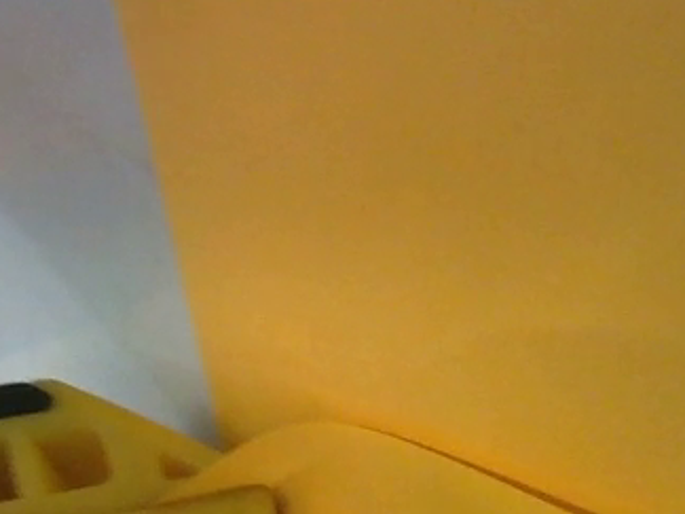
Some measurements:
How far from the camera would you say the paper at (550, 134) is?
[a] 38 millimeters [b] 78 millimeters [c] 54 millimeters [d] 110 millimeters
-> b
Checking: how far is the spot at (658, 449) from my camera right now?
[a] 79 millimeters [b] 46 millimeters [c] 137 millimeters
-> a
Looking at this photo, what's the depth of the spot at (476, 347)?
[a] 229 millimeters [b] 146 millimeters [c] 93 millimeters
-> c
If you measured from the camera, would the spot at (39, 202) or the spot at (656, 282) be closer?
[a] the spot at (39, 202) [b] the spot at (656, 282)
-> b
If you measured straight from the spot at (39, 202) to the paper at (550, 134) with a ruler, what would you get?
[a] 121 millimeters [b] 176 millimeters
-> a
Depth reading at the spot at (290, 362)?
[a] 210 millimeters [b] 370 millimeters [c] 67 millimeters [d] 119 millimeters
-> d
